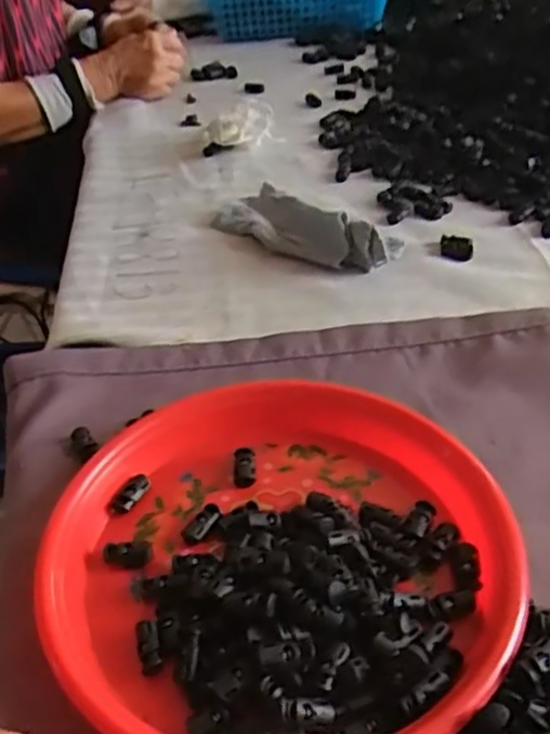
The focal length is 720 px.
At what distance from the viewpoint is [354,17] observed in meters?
1.146

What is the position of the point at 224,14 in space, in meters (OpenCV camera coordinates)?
(-0.078, -0.538, 1.154)

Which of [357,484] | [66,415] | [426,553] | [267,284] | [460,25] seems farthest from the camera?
[460,25]

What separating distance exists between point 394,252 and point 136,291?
9.08 inches

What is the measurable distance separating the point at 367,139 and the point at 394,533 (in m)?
0.535

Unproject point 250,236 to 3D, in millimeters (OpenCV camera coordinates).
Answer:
(-23, -121, 687)

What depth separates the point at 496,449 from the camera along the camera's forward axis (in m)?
0.473

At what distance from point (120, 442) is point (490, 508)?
0.738ft

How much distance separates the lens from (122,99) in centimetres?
101.0

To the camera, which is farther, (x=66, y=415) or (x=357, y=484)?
(x=66, y=415)

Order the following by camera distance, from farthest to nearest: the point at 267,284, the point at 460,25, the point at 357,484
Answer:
1. the point at 460,25
2. the point at 267,284
3. the point at 357,484

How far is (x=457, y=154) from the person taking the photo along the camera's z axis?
762mm

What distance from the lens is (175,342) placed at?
0.577 meters

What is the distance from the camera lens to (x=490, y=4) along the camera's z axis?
0.961 meters

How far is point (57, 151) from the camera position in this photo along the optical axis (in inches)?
39.21

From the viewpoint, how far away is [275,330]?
57.4cm

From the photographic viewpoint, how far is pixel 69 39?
1109 mm

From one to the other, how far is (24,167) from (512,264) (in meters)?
0.677

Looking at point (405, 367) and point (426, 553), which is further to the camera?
point (405, 367)

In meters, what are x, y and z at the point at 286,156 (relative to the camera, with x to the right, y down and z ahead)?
(0.012, -0.235, 0.834)

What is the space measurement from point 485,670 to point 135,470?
0.238 meters

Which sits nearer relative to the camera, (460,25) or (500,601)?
(500,601)

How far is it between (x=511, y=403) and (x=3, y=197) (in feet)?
2.669
